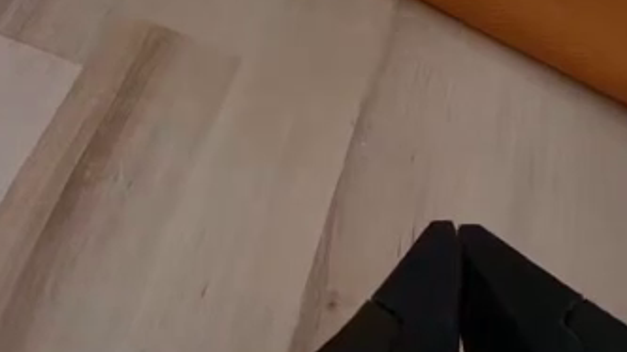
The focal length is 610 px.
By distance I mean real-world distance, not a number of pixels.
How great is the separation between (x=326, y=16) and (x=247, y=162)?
0.238ft

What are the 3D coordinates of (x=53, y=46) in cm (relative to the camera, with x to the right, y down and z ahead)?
(-8.5, -4.3, 21.4)

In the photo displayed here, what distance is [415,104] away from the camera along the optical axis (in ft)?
0.778

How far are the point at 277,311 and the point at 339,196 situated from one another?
0.045 metres

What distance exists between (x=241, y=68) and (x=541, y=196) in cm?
12.6

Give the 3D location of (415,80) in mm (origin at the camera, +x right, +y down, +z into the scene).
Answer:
(41, -39, 242)

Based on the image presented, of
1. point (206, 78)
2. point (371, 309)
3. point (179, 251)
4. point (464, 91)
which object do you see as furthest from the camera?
point (464, 91)

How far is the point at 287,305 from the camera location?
7.77 inches

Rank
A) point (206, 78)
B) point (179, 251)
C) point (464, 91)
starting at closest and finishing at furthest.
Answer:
point (179, 251), point (206, 78), point (464, 91)

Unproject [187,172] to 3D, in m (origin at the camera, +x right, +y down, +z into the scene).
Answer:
(-0.040, -0.001, 0.207)

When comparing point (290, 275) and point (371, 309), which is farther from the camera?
point (290, 275)

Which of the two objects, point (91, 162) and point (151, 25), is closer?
point (91, 162)

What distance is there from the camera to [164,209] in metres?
0.201

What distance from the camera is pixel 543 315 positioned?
0.068 m

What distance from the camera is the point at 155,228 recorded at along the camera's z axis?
0.198 m

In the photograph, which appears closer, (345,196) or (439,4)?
(345,196)

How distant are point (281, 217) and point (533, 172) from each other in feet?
0.342

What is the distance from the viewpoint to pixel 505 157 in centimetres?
23.7

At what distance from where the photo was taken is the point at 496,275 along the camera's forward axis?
8.1 centimetres

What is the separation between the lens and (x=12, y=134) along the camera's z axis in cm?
20.0

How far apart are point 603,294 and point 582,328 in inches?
7.12

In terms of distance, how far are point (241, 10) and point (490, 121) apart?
0.107 m

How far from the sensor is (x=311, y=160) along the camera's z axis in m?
0.218
